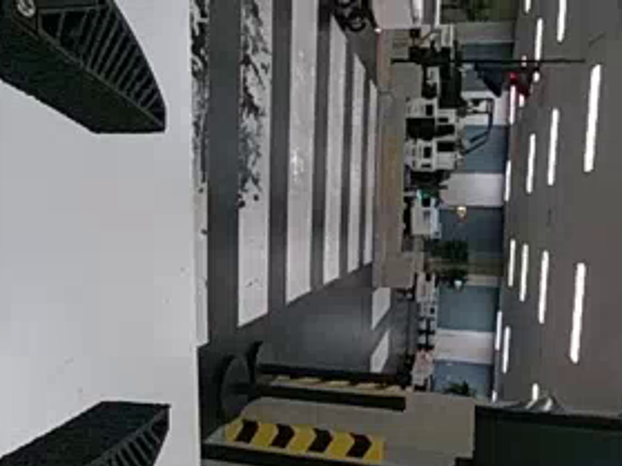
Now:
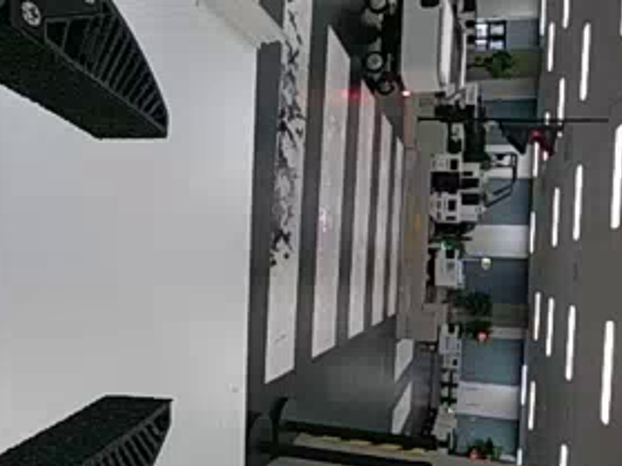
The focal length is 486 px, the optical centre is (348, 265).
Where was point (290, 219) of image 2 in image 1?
[259, 160]
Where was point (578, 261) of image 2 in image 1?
[552, 207]
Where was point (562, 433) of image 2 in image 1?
[534, 373]
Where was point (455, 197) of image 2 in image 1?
[431, 144]
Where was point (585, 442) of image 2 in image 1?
[555, 380]
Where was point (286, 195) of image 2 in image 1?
[253, 134]
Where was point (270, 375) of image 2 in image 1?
[243, 319]
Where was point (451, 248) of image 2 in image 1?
[427, 197]
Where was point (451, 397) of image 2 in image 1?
[428, 344]
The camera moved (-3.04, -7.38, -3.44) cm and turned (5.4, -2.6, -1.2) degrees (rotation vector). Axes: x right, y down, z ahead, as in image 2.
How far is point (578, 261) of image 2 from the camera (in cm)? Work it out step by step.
Match in image 1: (552, 207)
Lens distortion: small
With the camera's turn undone = (552, 207) rotated by (-5.4, 2.6, 1.2) degrees = (578, 257)
Shift in y = 257 - 261 = -4 px, too small to triangulate
Estimated depth ~ 792.2 cm
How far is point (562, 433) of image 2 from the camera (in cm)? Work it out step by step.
Match in image 1: (534, 373)
Lens distortion: small
With the camera's turn undone = (534, 373) rotated by (-5.4, 2.6, 1.2) degrees = (562, 429)
Shift in y = 429 - 433 = -4 px, too small to triangulate
Estimated depth ~ 805.7 cm
